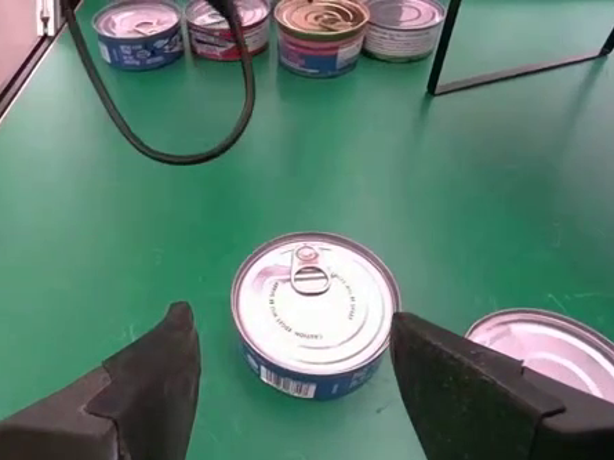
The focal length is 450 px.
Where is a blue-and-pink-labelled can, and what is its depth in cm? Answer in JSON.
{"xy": [137, 25], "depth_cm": 45.2}
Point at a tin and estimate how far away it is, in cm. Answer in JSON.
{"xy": [315, 294], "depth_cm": 23.5}
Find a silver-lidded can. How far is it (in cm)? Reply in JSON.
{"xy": [407, 20], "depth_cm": 43.4}
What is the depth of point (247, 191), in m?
0.33
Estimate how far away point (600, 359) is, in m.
0.20
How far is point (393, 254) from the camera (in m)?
0.29
